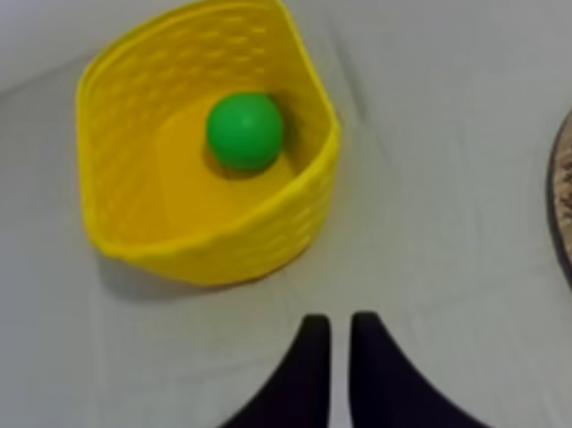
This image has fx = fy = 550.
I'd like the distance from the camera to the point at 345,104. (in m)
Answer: 0.518 m, roughly.
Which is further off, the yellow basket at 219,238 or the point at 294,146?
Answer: The farther one is the point at 294,146.
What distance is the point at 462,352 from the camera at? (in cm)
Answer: Estimated at 38.5 cm.
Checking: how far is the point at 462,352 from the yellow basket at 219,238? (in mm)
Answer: Straight line: 197 mm.
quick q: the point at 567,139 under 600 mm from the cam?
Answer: Yes
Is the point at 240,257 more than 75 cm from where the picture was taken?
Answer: No
